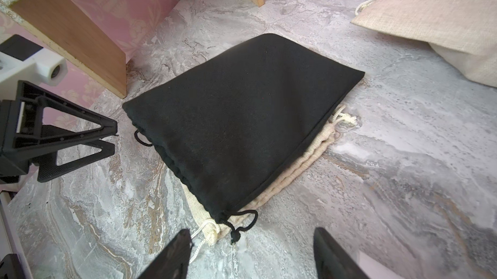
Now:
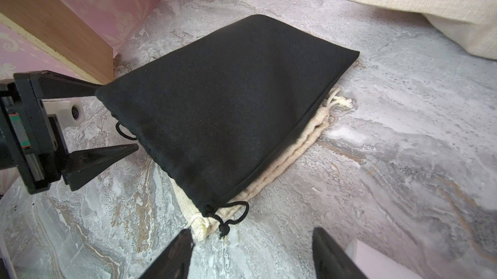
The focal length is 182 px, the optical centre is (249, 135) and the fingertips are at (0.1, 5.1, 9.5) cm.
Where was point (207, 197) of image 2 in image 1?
[221, 206]
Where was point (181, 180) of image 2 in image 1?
[200, 190]
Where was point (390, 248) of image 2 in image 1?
[390, 260]
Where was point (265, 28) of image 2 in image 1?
[277, 47]
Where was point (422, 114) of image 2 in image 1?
[422, 134]
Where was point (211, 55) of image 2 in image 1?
[225, 71]
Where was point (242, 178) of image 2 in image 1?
[253, 188]
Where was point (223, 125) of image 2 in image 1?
[237, 139]
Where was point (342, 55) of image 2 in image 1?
[348, 75]
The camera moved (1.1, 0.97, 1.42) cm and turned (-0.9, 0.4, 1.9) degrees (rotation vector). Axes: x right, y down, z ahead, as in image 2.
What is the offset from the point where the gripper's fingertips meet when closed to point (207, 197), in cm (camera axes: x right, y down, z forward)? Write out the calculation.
In image 1: (221, 206)
Lens distortion: small
Without the rotation = (221, 206) rotated by (0.9, -0.4, -1.9) degrees = (222, 204)
Shift in x = 222 − 207 = 15 px
Pixels from centre = 222 − 249 = -27 px
Depth = (focal length × move right − pixels from centre × move ahead) / shift = (182 × 1.1 − (-27) × 1.42) / 15 = (200.2 − (-38.34)) / 15 = 238.54 / 15 = 15.9 cm
Right of the camera ≈ -3.7 cm
Down from the camera ≈ 5.1 cm
Offset = (right, down, depth) − fingertips = (-3.7, 5.1, 15.9) − (0.1, 5.1, 9.5) = (-3.8, 0.0, 6.4) cm
Is that point where the fingertips would close? no
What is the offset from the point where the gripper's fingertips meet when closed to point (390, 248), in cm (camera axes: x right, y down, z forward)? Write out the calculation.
In image 1: (390, 260)
Lens distortion: small
Without the rotation = (390, 260) rotated by (0.9, -0.4, -1.9) degrees = (390, 251)
Shift in y = 251 − 248 = 3 px, too small to triangulate
Depth ≈ 15.2 cm
Right of the camera ≈ 11.9 cm
Down from the camera ≈ 8.9 cm
Offset = (right, down, depth) − fingertips = (11.9, 8.9, 15.2) − (0.1, 5.1, 9.5) = (11.8, 3.8, 5.7) cm
Is that point where the fingertips would close? no
